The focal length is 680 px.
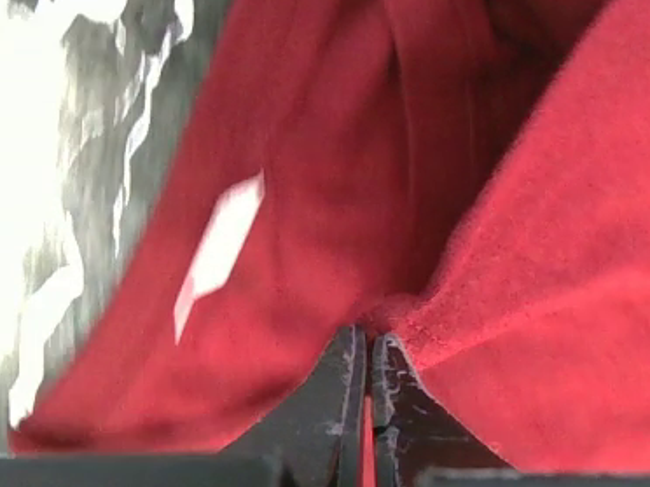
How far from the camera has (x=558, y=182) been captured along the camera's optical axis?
192 mm

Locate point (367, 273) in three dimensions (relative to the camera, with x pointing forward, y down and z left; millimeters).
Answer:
(210, 9, -13)

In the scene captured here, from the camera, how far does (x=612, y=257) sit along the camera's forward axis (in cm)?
21.2

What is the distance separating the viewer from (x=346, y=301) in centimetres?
21.3

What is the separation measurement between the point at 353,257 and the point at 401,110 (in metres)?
0.046

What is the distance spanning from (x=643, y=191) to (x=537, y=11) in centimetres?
6.7

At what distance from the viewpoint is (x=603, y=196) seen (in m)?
0.199

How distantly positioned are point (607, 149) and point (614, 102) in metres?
0.015

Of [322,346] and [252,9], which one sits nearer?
[252,9]

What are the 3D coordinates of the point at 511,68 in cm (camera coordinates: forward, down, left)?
(19.2, -5.0, -5.3)

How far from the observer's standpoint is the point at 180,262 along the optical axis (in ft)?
0.651

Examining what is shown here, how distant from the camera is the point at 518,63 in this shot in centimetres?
19.2

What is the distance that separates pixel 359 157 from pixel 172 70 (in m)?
0.056

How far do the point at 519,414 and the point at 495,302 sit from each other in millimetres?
69

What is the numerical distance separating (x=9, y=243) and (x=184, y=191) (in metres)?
0.048

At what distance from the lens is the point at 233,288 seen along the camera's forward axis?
8.05 inches

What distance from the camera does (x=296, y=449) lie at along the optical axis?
8.1cm

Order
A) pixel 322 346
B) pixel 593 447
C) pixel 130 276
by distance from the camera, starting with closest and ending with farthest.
pixel 130 276
pixel 322 346
pixel 593 447

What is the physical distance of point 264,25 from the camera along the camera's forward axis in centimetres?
17.7

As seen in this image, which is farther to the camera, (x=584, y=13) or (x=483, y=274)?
(x=483, y=274)

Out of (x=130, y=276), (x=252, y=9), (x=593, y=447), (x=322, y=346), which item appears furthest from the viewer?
(x=593, y=447)

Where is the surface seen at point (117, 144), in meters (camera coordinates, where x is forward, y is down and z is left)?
(0.184, -0.026, 0.054)

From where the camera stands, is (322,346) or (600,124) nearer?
(600,124)
